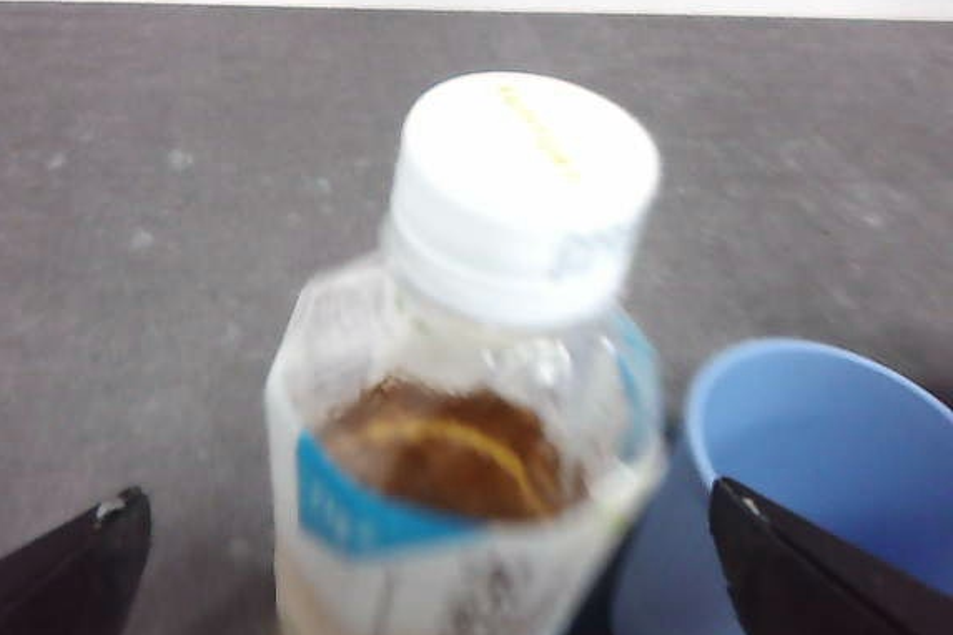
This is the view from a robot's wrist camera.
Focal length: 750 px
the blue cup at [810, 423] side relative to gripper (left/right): right
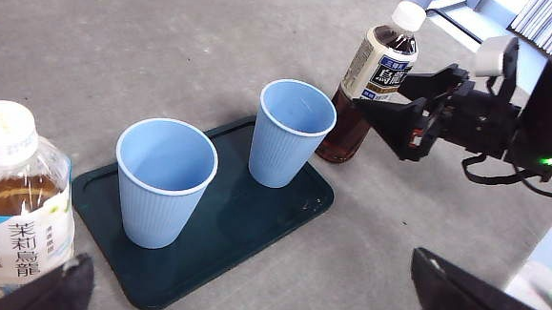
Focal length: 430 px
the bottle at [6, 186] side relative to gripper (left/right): left
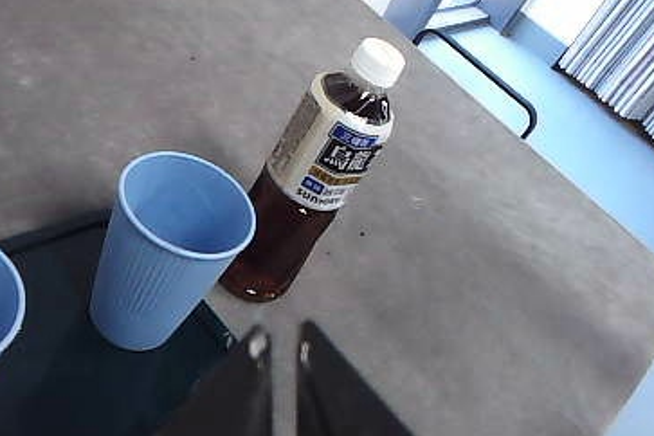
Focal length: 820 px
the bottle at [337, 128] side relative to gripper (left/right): right
